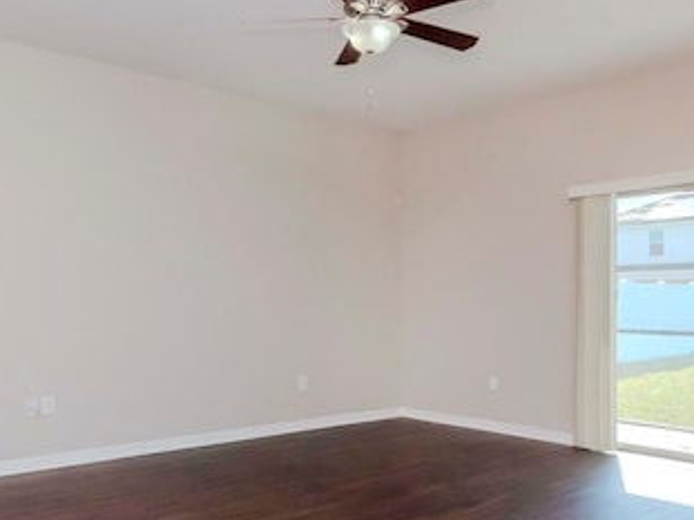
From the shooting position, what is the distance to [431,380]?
6.91m

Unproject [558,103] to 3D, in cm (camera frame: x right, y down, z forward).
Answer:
(176, -130, 610)

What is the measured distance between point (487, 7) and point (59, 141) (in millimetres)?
3010

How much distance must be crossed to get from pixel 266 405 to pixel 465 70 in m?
3.19

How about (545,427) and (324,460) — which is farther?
(545,427)

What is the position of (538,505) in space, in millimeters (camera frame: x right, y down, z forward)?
(1091, 1422, 4052)

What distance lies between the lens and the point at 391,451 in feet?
17.8

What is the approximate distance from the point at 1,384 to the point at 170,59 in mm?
2575

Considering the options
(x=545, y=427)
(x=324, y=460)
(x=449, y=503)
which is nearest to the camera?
(x=449, y=503)

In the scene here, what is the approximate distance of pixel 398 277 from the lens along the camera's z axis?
7231 mm

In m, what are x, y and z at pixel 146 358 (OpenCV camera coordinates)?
(-1.57, 0.77, 5.24)

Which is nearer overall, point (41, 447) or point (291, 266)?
point (41, 447)

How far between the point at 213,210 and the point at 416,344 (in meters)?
2.58

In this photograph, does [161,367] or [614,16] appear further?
[161,367]

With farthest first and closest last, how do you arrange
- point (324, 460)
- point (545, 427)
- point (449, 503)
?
1. point (545, 427)
2. point (324, 460)
3. point (449, 503)

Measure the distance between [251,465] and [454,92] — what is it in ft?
11.2

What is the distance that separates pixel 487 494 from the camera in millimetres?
4273

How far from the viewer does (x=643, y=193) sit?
5661mm

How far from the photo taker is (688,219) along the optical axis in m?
5.53

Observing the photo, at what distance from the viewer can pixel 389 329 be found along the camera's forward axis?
23.3 ft

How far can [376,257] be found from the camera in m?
7.05

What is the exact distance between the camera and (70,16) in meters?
4.21

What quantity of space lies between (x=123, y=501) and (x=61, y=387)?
1.21 meters
